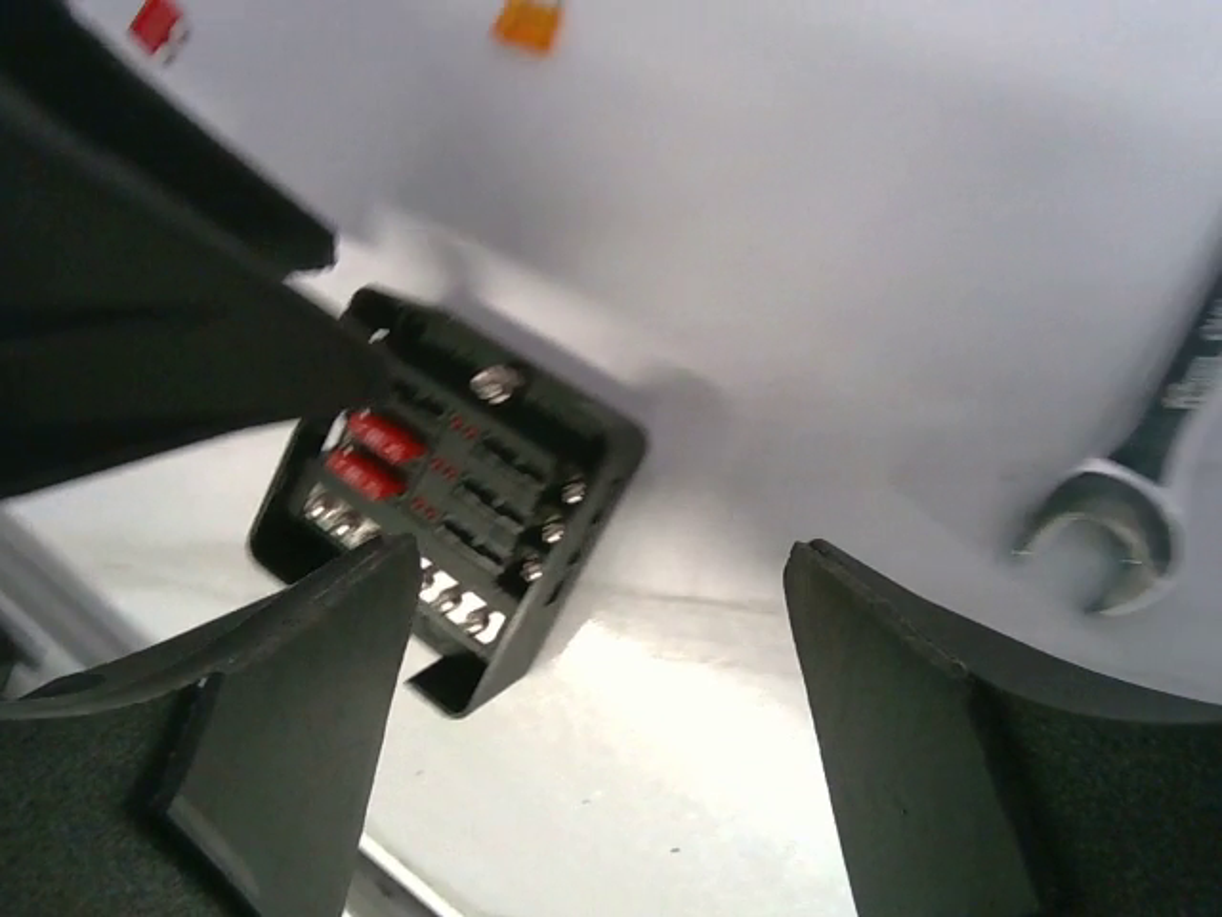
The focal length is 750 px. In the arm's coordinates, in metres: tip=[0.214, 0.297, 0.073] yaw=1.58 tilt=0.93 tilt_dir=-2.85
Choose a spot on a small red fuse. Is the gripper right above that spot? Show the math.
Small red fuse: at (354, 469)
Going straight down, the gripper lands at: (675, 529)
Gap right in the picture ≈ -0.081 m
Gap up in the picture ≈ 0.017 m
Picture right, in the arm's axes = (cos(yaw), sin(yaw)) = (cos(1.58), sin(1.58)) = (-0.009, 1.000)
Picture up, in the arm's axes = (-sin(yaw), cos(yaw)) = (-1.000, -0.009)
Move = gap right × picture right + gap up × picture up = -0.081 × (-0.009, 1.000) + 0.017 × (-1.000, -0.009) = (-0.016, -0.081) m
Goal = tip + move = (0.214, 0.297) + (-0.016, -0.081) = (0.198, 0.216) m
Distance to move = √((-0.016)² + (-0.081)²) = 0.083 m
Lined up (within 0.02 m)? 0.083 ≥ 0.02, so no
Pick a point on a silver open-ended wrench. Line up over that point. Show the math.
Silver open-ended wrench: at (1131, 491)
Going straight down, the gripper lands at: (675, 529)
Gap right in the picture ≈ 0.107 m
Gap up in the picture ≈ 0.010 m
Picture right, in the arm's axes = (cos(yaw), sin(yaw)) = (cos(1.58), sin(1.58)) = (-0.009, 1.000)
Picture up, in the arm's axes = (-sin(yaw), cos(yaw)) = (-1.000, -0.009)
Move = gap right × picture right + gap up × picture up = 0.107 × (-0.009, 1.000) + 0.010 × (-1.000, -0.009) = (-0.011, 0.107) m
Goal = tip + move = (0.214, 0.297) + (-0.011, 0.107) = (0.203, 0.404) m
Distance to move = √((-0.011)² + 0.107²) = 0.108 m
Lined up to begin with (within 0.02 m)? 0.108 ≥ 0.02, so no
